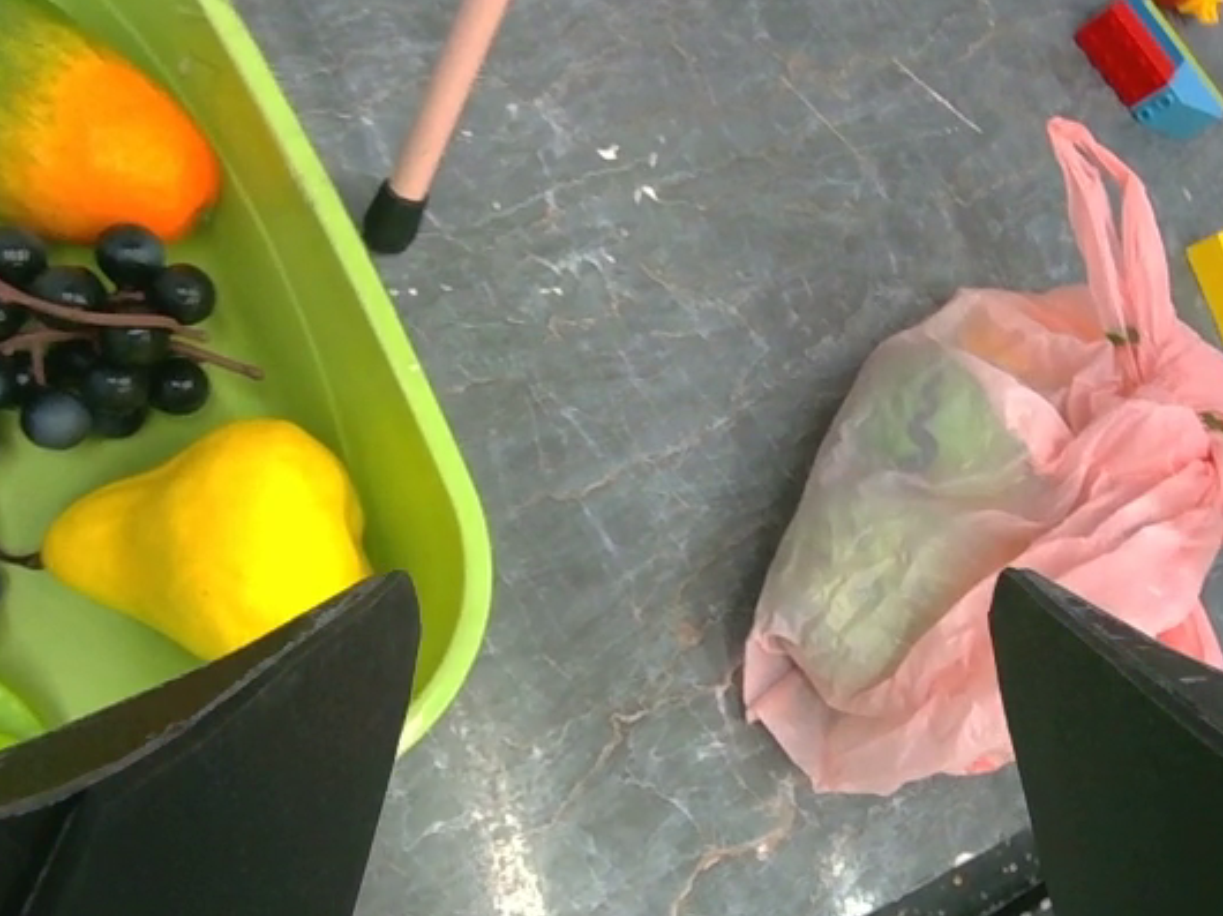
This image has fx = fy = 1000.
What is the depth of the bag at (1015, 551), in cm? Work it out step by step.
True size ≈ 24.4 cm
Edges: (832, 789), (1189, 328)
Size in pixels = √((1189 − 832)² + (789 − 328)²) = 583 px
Distance from the camera = focal length × true size / size in pixels = 1000 × 24.4 / 583 = 41.9 cm
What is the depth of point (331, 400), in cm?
32.2
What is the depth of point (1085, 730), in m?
0.110
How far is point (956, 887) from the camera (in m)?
0.453
